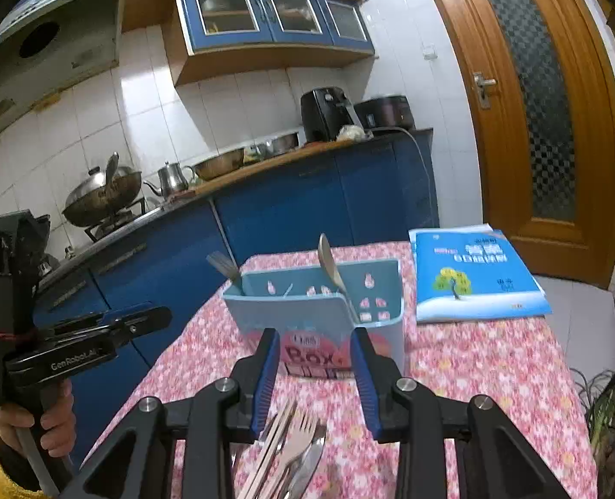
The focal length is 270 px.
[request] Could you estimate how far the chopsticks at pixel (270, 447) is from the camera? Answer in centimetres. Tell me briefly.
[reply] About 19.3 centimetres from the camera.
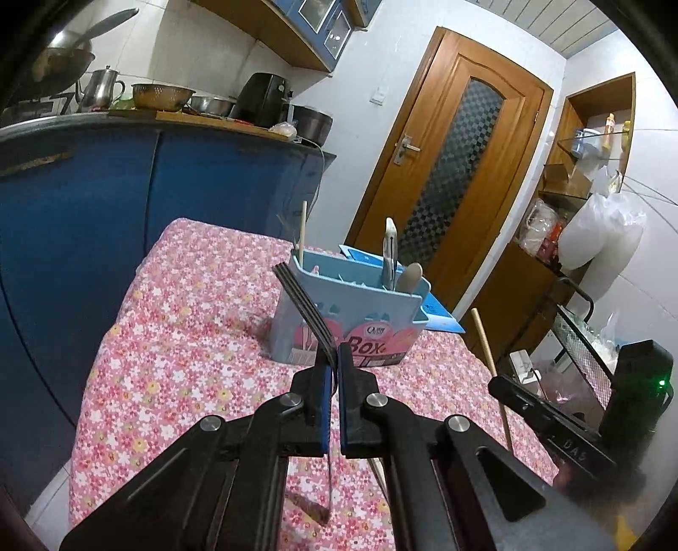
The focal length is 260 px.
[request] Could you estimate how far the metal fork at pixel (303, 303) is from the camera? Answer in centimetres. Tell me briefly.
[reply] About 11.6 centimetres from the camera.
